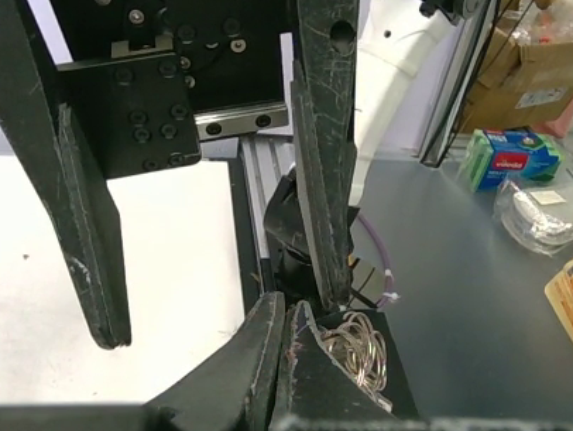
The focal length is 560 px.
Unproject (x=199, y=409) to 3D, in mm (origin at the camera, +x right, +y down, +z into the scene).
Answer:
(-12, 26, 74)

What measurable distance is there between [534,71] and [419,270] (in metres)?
0.465

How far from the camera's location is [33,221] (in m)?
0.672

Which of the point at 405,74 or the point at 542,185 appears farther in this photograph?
the point at 542,185

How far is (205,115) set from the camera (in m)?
0.213

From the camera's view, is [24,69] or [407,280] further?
[407,280]

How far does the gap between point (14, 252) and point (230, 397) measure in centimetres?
62.7

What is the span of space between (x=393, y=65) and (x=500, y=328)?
34.0cm

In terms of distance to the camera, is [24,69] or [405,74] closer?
[24,69]

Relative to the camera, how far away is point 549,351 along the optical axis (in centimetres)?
62.0

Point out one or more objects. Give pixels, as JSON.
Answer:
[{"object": "keyring", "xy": [357, 352]}]

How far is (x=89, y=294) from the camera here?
16.4 cm

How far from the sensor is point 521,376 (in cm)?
58.9

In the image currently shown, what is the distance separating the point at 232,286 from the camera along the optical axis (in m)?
0.636

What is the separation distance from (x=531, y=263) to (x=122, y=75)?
67.5 centimetres

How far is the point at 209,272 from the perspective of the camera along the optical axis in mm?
648

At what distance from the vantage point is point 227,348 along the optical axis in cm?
10.4

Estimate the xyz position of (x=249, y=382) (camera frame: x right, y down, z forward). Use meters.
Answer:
(-0.006, 0.027, 0.087)
